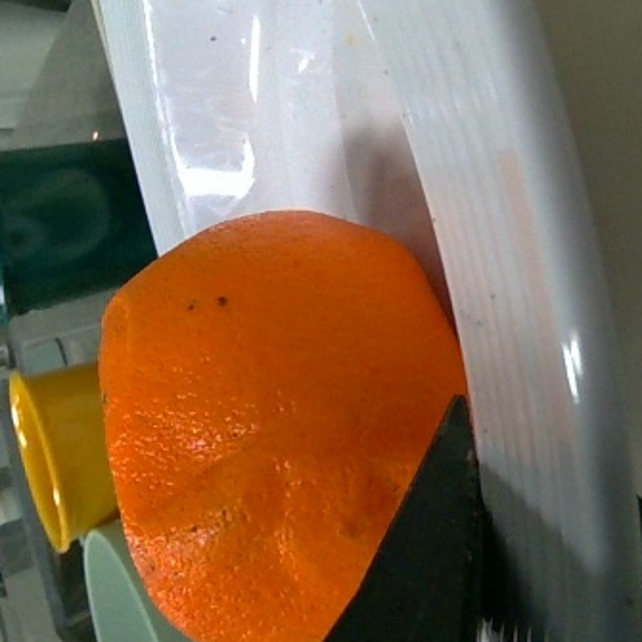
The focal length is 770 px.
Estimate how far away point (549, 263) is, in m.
0.058
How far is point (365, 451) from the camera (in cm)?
10.7
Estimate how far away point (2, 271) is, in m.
0.288
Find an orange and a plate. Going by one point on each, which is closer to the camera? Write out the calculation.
Orange: pixel (282, 368), depth ≈ 11.3 cm
Plate: pixel (326, 43), depth ≈ 15.9 cm
Depths: 11.3 < 15.9
Closer to the camera: orange
